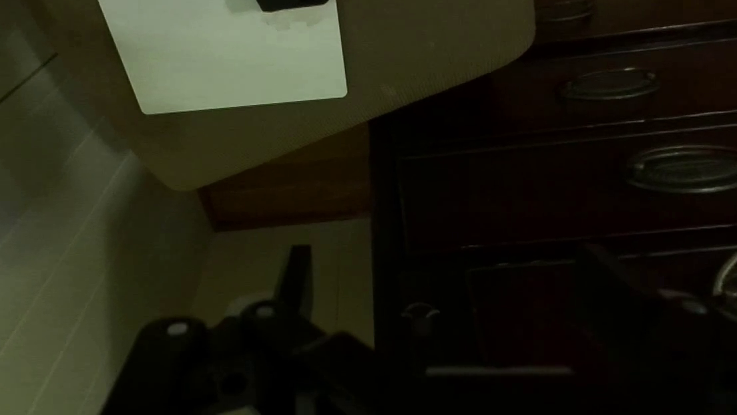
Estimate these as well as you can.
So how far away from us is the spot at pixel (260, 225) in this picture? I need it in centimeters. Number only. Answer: 119.1
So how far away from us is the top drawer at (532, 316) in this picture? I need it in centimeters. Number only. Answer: 29.8
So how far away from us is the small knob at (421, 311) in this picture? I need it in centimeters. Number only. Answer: 30.3
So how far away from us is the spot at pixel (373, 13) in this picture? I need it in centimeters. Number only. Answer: 41.5
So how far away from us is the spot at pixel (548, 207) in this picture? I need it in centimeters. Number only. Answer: 37.5
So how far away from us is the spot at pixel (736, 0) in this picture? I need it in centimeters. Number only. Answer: 61.6
